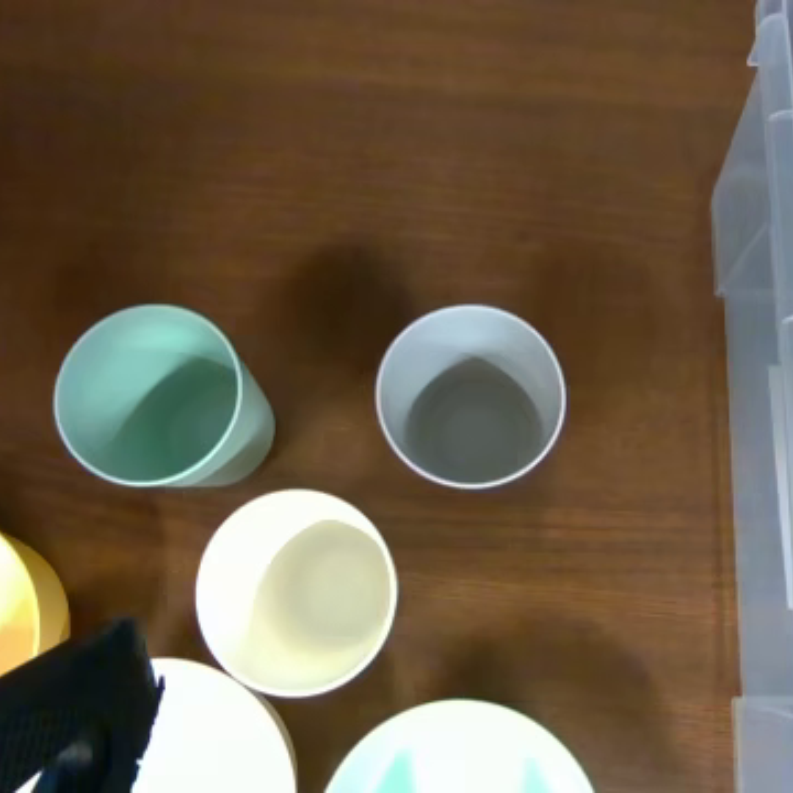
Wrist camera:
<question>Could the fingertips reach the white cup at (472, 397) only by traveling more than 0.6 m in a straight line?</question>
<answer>nope</answer>
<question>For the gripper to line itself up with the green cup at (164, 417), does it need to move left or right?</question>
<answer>left</answer>
